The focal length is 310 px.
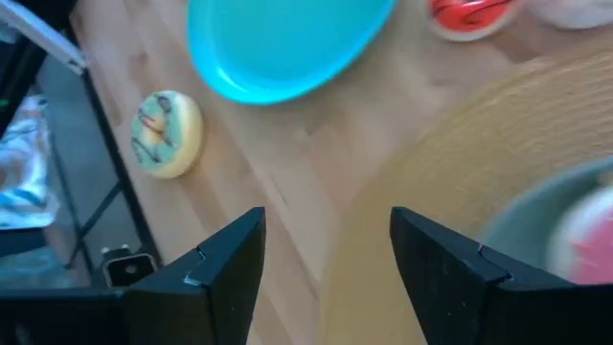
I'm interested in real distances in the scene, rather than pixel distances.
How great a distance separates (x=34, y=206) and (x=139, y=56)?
2.541 meters

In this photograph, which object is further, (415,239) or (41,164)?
(41,164)

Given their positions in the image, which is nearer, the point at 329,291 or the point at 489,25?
the point at 489,25

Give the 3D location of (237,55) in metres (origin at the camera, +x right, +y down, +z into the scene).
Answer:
(-0.058, -0.098, 0.264)

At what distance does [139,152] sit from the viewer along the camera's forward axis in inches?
11.26

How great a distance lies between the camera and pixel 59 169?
2129 millimetres

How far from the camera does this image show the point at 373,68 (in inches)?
8.29

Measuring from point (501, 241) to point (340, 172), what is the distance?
102mm

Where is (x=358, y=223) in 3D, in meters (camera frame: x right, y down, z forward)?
(0.035, 0.035, 0.207)

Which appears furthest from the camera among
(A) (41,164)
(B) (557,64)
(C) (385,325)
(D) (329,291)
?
(A) (41,164)

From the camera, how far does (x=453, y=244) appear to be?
2.99 inches

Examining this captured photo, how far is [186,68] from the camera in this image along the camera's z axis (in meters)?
0.310

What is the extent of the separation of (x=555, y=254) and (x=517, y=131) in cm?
6.5

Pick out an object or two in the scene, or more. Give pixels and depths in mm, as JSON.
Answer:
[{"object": "woven mat", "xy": [479, 154], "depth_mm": 174}, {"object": "pink donut", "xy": [589, 235], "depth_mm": 126}]

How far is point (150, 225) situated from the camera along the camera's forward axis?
317 millimetres

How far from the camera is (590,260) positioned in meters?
0.124

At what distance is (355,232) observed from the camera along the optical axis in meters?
0.207

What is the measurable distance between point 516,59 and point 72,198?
2.466 m
